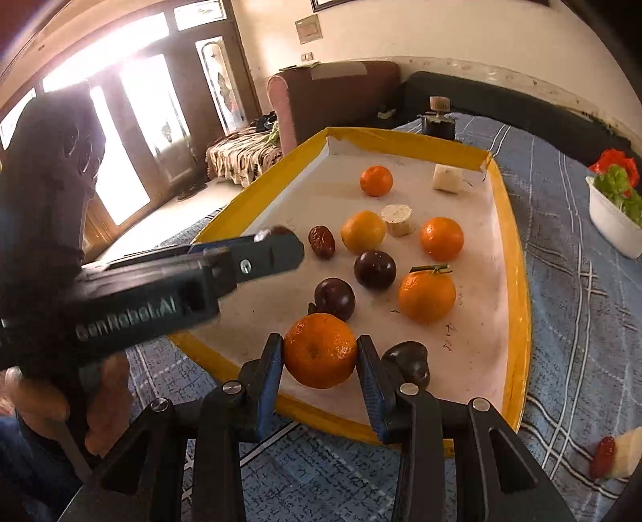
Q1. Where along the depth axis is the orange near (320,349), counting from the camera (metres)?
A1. 0.104 metres

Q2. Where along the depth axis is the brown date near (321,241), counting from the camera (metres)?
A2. 0.189 metres

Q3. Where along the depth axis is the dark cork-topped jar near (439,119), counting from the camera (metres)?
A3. 0.295 metres

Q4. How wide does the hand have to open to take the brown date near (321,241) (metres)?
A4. 0.019 metres

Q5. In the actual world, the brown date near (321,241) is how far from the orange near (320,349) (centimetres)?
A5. 10.4 centimetres

